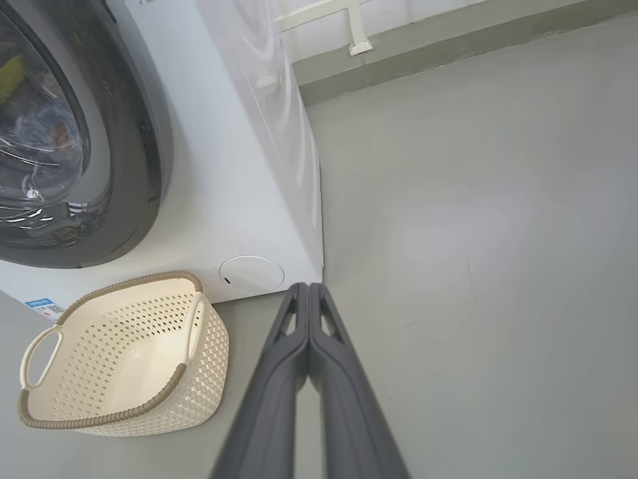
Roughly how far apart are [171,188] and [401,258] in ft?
1.174

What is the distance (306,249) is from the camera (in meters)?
0.470

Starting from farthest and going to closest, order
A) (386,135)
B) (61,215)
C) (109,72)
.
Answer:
1. (386,135)
2. (61,215)
3. (109,72)

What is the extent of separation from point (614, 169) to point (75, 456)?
0.949 m

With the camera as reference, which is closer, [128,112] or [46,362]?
[128,112]

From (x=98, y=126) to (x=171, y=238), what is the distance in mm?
189

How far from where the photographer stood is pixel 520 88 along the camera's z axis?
0.770 meters

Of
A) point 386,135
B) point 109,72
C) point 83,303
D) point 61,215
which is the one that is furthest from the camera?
point 386,135

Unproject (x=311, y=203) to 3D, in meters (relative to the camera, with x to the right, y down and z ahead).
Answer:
(-0.014, -0.060, 0.548)

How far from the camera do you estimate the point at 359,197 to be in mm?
669

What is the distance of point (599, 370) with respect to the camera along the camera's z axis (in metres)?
0.351

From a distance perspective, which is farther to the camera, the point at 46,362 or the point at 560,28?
the point at 560,28

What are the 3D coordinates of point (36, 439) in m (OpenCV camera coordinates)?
(-0.472, 0.335, 0.490)

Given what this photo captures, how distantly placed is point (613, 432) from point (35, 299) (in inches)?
32.98

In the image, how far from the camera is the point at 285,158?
439 mm

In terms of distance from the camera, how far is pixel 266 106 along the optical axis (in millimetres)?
394

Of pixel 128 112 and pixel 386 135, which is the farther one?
pixel 386 135

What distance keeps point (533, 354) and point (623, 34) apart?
92.1 cm

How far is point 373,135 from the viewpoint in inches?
31.97

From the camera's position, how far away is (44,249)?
0.403 m

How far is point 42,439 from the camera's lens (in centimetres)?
48.8

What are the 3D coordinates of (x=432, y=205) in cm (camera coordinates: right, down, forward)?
(20.1, -5.9, 59.4)

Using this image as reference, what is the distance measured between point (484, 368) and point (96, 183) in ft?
1.604
